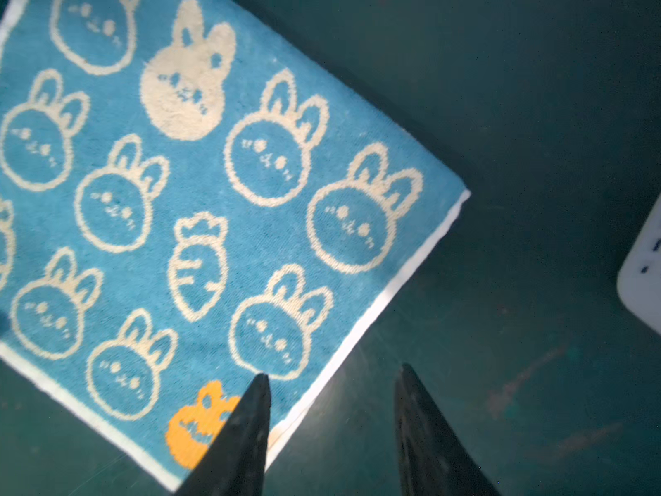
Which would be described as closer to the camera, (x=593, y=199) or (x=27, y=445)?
(x=593, y=199)

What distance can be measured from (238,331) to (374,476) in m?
0.119

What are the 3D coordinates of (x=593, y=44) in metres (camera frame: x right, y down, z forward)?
(0.133, -0.096, 0.138)

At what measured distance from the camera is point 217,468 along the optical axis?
64mm

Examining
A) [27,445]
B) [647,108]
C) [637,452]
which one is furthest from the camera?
[27,445]

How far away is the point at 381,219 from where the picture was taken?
152 mm

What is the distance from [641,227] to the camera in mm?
150

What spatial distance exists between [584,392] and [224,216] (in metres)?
0.223

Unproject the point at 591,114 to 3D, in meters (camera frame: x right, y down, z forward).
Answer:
(0.134, -0.064, 0.143)

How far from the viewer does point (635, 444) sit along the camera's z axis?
0.168 meters

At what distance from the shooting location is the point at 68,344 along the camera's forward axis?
175mm

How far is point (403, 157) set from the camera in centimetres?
14.5

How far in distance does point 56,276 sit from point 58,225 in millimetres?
30

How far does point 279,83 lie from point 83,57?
0.115 m

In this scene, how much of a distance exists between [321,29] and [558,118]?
0.433 ft

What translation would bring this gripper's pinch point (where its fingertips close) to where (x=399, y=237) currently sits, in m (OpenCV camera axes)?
(0.042, -0.050, 0.055)

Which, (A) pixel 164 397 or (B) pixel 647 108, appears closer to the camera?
(B) pixel 647 108

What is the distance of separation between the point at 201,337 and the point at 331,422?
94 mm

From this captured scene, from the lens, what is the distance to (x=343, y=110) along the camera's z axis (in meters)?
0.144

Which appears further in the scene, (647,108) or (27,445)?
(27,445)

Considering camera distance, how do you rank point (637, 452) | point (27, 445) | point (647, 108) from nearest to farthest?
point (647, 108)
point (637, 452)
point (27, 445)

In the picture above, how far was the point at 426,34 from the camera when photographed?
0.141 metres

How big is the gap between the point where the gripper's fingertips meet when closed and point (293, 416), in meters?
0.094

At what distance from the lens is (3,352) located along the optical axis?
0.179m

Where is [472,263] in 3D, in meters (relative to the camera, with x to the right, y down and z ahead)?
(0.079, 0.007, 0.159)

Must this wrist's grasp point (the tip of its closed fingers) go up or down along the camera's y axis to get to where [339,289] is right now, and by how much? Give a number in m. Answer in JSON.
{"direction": "up", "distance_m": 0.023}

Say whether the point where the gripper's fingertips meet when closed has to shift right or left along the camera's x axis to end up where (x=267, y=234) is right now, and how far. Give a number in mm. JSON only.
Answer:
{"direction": "left", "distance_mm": 31}
